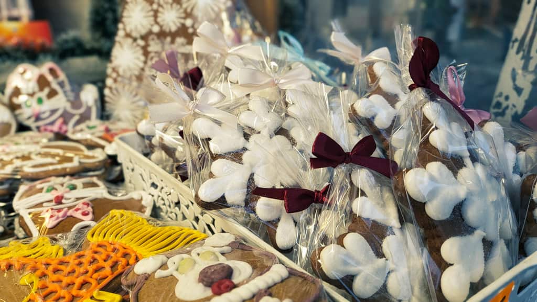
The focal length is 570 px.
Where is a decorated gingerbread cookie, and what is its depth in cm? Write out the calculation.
Pixel: (71, 204)
Edge pixels: (15, 209), (150, 198)
Span in the image = √((150 − 15)² + (209 − 198)²) = 135 px
Real span ≈ 11.6 cm
Distance from the camera = focal length × real span ÷ span in the image = 570 × 11.6 ÷ 135 = 49.0 cm
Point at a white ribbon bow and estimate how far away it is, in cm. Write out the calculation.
Pixel: (188, 104)
Edge pixels: (149, 105), (236, 116)
Span in the image = √((236 − 149)² + (116 − 105)²) = 88 px
Real span ≈ 6.4 cm
Distance from the camera = focal length × real span ÷ span in the image = 570 × 6.4 ÷ 88 = 41.5 cm
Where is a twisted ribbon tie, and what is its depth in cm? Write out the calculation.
Pixel: (424, 70)
Edge pixels: (417, 41), (472, 129)
Span in the image = √((472 − 417)² + (129 − 41)²) = 104 px
Real span ≈ 7.0 cm
Distance from the camera = focal length × real span ÷ span in the image = 570 × 7.0 ÷ 104 = 38.4 cm
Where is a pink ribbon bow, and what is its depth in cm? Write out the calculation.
Pixel: (461, 97)
Edge pixels: (447, 68), (480, 122)
Span in the image = √((480 − 447)² + (122 − 68)²) = 63 px
Real span ≈ 4.8 cm
Distance from the camera = focal length × real span ÷ span in the image = 570 × 4.8 ÷ 63 = 43.4 cm
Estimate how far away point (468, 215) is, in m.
0.333
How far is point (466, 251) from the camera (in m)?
0.331
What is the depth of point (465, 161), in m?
0.348
